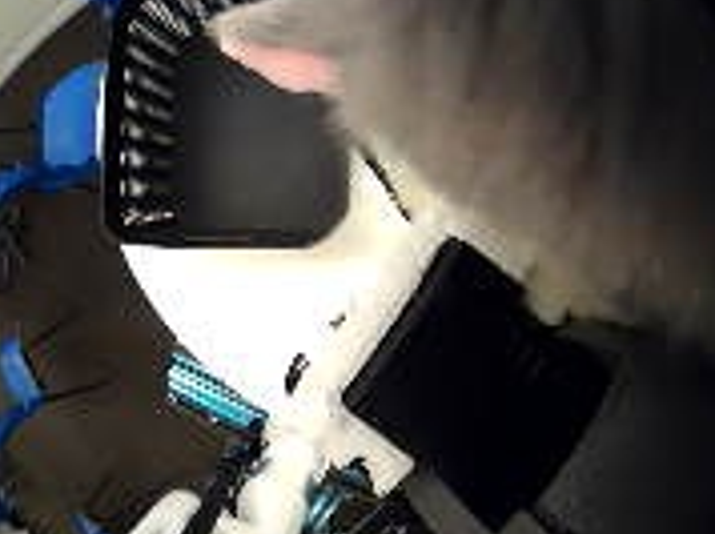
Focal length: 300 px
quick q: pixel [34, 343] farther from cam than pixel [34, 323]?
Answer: no
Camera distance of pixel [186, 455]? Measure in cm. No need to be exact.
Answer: 143 cm
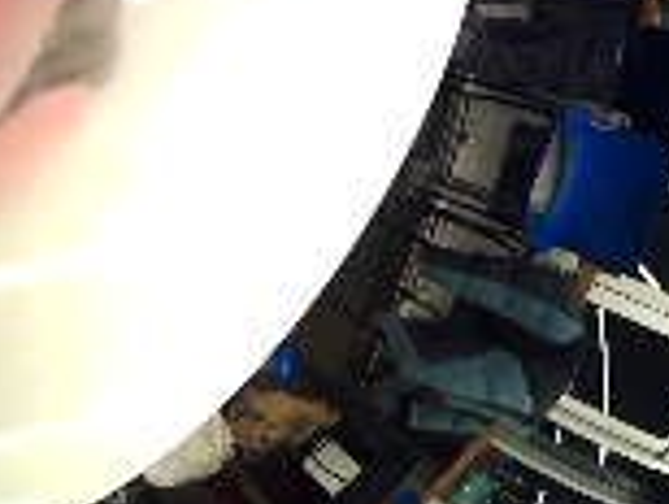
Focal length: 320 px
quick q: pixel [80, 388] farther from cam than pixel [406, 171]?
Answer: no
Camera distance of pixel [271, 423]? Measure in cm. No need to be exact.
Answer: 89 cm
